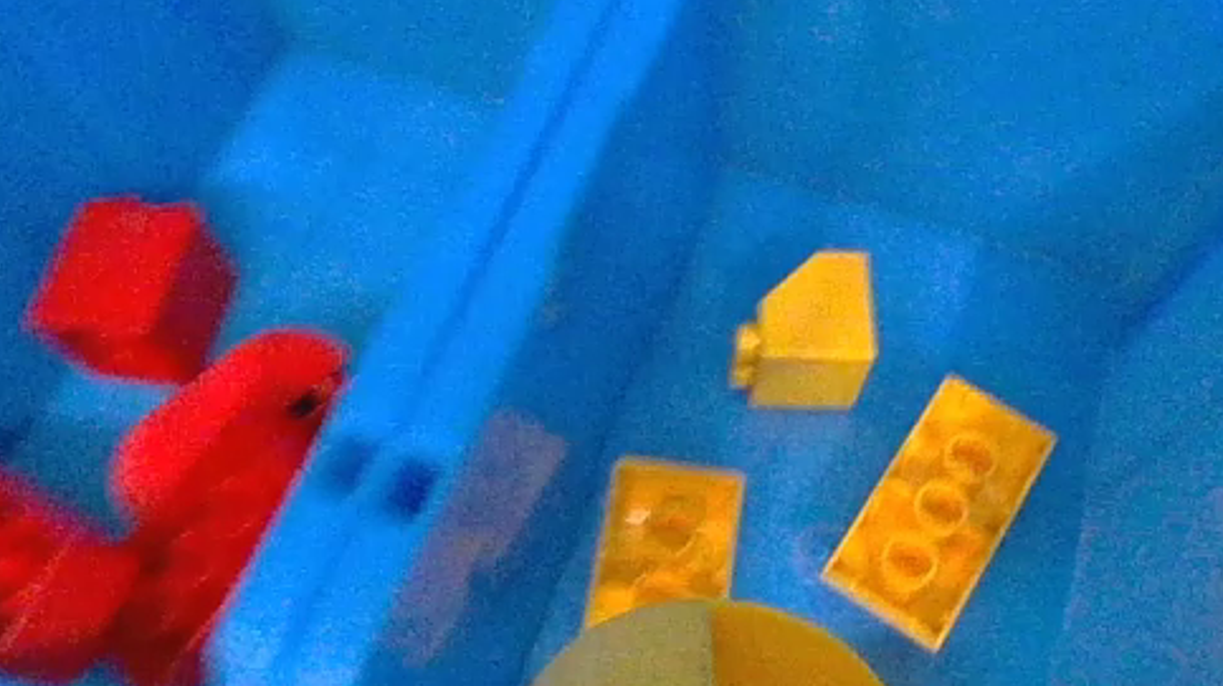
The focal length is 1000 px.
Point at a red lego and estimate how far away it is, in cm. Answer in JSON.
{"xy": [135, 292], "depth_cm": 25.1}
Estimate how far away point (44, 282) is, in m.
0.257
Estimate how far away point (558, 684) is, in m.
0.091
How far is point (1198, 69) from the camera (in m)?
0.224
